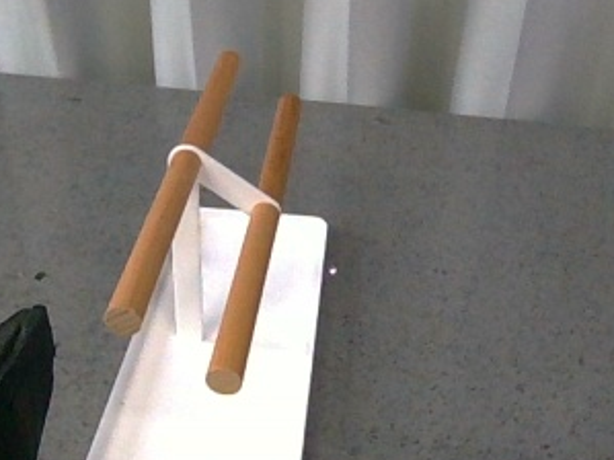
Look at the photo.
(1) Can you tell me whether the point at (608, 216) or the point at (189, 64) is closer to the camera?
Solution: The point at (608, 216)
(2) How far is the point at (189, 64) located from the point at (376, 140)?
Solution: 7.3 inches
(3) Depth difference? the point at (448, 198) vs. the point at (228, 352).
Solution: 11.9 inches
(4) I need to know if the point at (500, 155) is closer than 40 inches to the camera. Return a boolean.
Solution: True
